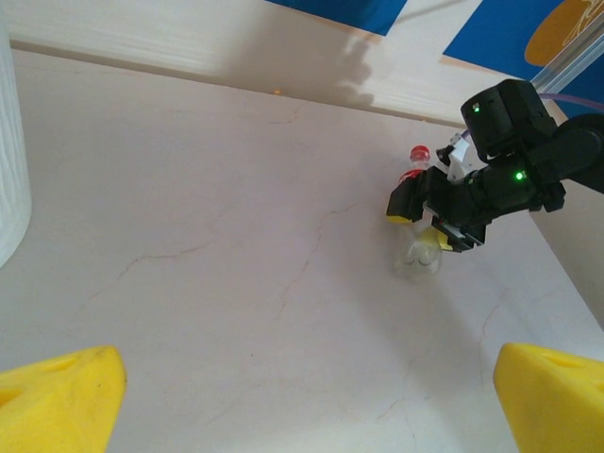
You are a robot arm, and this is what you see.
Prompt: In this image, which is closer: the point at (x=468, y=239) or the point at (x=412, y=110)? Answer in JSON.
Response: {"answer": "point at (x=468, y=239)"}

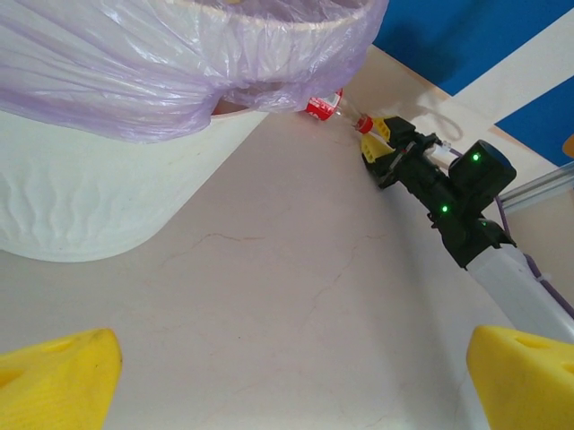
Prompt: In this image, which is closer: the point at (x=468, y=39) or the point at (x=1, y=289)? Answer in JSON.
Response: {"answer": "point at (x=1, y=289)"}

